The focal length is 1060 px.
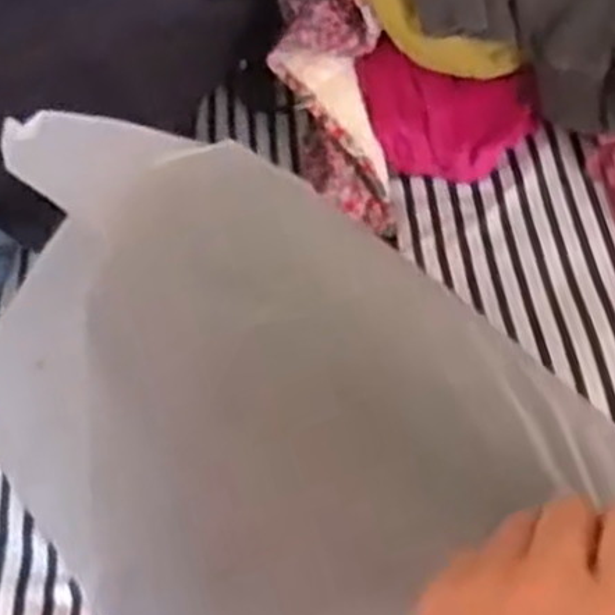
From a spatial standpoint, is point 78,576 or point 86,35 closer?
point 78,576

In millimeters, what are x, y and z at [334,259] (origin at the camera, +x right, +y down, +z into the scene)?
(16, -28, 620)

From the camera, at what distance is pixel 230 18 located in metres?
0.917

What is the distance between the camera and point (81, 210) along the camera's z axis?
72.3 centimetres

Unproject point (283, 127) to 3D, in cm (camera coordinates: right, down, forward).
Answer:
(-2.3, -17.2, 101.4)

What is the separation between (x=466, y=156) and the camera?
902 millimetres

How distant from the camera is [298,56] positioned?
0.892 metres

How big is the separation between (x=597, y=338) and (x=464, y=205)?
17.9 cm

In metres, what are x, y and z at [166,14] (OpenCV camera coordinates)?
(-0.115, -0.240, 0.874)

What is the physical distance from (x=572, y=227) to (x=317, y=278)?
34.6 centimetres

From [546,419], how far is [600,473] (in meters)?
0.037

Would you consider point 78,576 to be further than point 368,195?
No

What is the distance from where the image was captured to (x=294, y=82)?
0.889 meters

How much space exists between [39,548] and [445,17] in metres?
0.503

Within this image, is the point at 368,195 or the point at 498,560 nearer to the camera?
the point at 498,560

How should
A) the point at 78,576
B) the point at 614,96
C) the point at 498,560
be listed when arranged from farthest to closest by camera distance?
the point at 614,96 → the point at 78,576 → the point at 498,560

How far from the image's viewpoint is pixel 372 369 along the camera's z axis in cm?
54.8

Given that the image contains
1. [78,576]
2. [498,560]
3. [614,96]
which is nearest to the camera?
[498,560]

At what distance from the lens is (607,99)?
854 millimetres

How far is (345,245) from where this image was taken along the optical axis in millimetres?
636

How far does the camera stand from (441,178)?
916mm

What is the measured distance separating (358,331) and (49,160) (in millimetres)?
273

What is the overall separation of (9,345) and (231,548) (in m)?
0.325
